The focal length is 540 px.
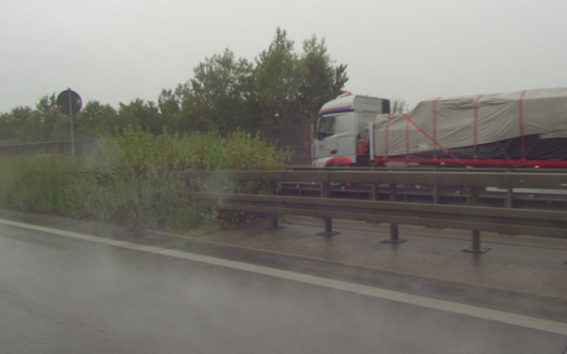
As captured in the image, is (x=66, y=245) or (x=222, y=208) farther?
(x=66, y=245)

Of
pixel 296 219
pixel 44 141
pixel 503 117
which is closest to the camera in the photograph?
pixel 296 219

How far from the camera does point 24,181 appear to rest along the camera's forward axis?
16.3 m

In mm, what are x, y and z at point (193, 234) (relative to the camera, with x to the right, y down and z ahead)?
(-1725, 1079, 10648)

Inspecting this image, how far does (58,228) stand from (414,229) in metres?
9.28

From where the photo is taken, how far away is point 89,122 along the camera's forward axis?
65.3m

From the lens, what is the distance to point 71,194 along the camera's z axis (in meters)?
14.5

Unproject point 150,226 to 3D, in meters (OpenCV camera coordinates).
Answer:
(-2.70, 0.98, 11.28)

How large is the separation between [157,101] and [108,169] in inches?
1675

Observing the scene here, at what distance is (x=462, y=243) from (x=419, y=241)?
72cm

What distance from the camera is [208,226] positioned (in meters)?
10.7

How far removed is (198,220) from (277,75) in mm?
33005

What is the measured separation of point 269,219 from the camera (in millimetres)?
9541

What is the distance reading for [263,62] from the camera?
48142 millimetres

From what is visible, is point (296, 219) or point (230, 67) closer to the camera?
point (296, 219)

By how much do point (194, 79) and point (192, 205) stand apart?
4377 centimetres

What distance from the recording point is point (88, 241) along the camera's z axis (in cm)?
1257

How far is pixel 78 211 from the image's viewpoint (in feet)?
44.1

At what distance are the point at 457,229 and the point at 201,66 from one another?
4893 cm

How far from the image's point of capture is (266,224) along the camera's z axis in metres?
11.5

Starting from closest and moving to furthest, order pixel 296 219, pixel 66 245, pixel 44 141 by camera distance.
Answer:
pixel 296 219, pixel 66 245, pixel 44 141

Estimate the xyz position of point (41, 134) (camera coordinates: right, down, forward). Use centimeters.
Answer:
(-3478, -603, 8001)

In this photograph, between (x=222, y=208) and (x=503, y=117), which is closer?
(x=222, y=208)
